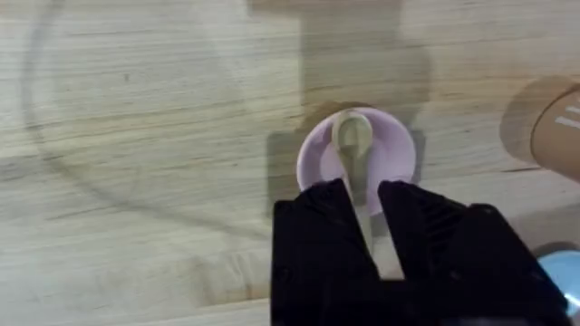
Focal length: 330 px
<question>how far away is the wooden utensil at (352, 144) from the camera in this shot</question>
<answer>205 millimeters</answer>
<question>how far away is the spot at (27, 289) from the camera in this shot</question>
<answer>241 millimeters</answer>
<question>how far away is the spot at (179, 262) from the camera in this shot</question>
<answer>244 millimeters</answer>
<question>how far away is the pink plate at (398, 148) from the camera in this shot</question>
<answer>216 millimeters</answer>
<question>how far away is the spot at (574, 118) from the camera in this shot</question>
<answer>206 millimeters</answer>
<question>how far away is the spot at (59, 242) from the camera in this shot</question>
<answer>229 millimeters</answer>
